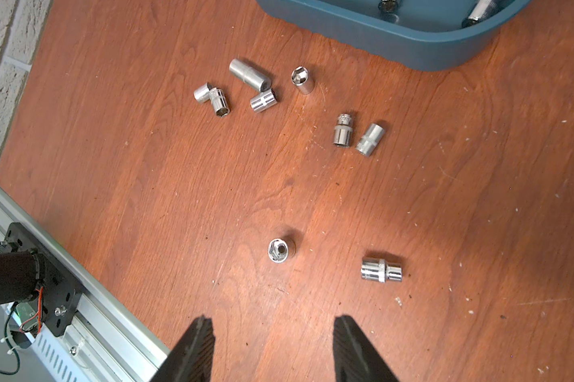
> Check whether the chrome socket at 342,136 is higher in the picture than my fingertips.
yes
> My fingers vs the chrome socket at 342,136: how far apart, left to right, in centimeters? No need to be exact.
5 right
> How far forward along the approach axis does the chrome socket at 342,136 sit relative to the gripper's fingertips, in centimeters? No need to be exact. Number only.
16
